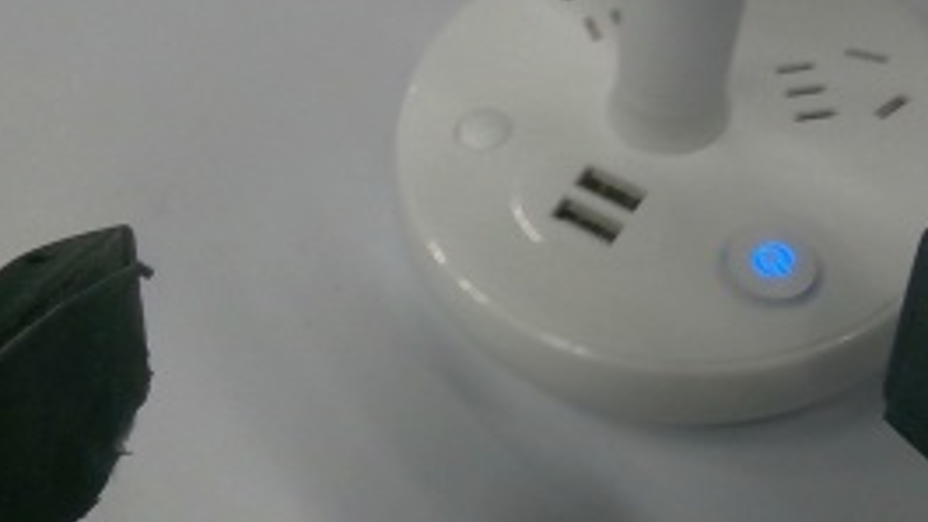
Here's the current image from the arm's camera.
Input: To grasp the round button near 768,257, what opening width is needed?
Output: 1.6 cm
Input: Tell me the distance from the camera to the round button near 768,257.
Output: 13.6 cm
